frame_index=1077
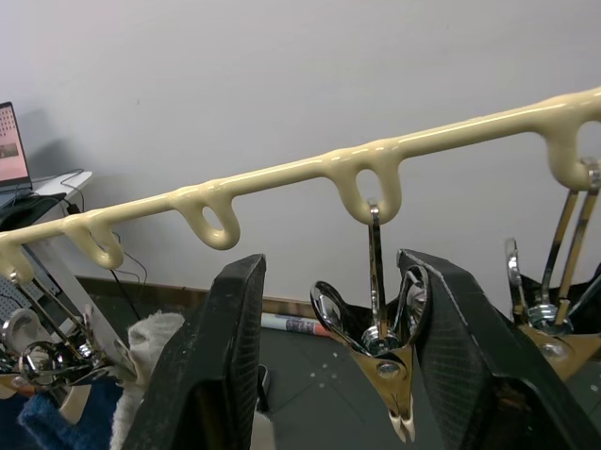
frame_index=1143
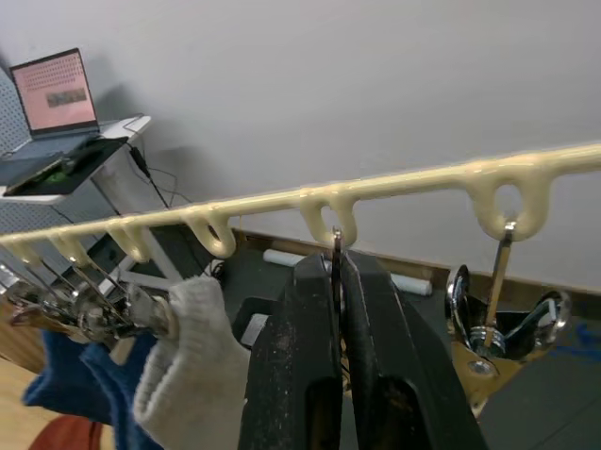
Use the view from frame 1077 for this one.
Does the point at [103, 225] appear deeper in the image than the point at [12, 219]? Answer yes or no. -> no
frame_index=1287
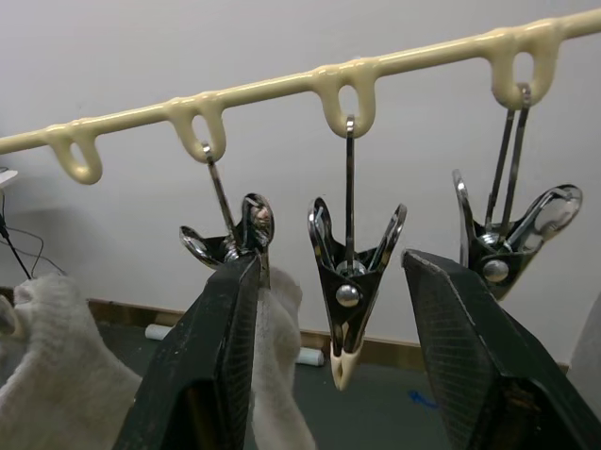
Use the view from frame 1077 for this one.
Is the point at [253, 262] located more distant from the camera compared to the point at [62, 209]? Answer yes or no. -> no
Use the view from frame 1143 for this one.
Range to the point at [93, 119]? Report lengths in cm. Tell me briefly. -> Looking through the camera, the point at [93, 119] is about 103.3 cm away.
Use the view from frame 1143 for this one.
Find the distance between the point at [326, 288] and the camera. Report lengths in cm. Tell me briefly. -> Looking through the camera, the point at [326, 288] is about 7.8 cm away.
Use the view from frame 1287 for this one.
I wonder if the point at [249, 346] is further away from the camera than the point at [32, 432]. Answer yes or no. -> no
